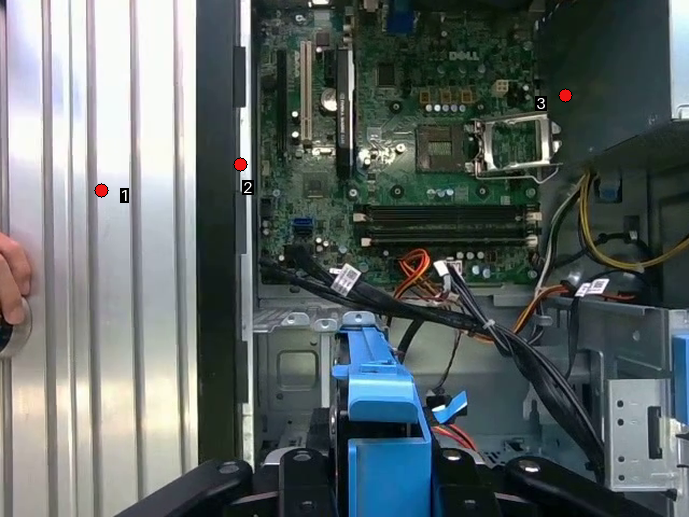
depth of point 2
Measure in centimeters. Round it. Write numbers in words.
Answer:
twenty-two centimetres
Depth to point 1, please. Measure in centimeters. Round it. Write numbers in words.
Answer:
thirty-nine centimetres
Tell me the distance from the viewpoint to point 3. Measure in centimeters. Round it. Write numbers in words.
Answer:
thirty-four centimetres
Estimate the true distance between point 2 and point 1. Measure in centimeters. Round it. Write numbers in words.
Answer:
twenty-four centimetres
